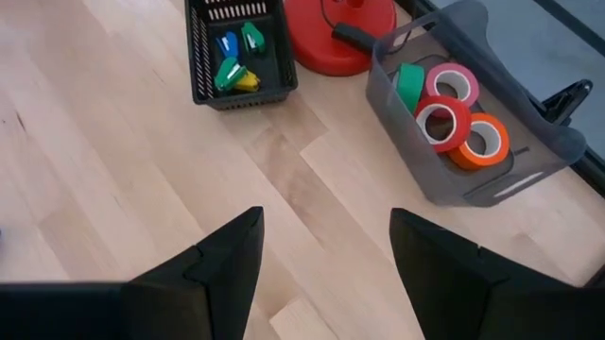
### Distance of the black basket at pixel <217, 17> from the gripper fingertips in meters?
0.379 meters.

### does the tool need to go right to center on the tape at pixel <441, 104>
Yes.

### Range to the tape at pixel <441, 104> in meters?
0.327 meters.

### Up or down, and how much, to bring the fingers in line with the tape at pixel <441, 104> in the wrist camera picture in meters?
Up 0.005 meters.

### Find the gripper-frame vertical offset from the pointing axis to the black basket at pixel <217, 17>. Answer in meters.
Up 0.100 meters.

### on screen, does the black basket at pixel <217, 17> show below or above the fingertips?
Above.

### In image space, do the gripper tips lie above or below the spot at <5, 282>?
Above.

